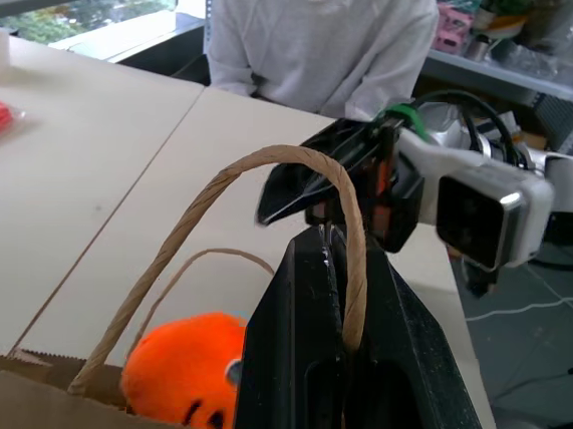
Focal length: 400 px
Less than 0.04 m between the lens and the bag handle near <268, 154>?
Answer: No.
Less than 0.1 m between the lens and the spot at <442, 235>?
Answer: No.
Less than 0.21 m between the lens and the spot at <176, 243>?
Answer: Yes.
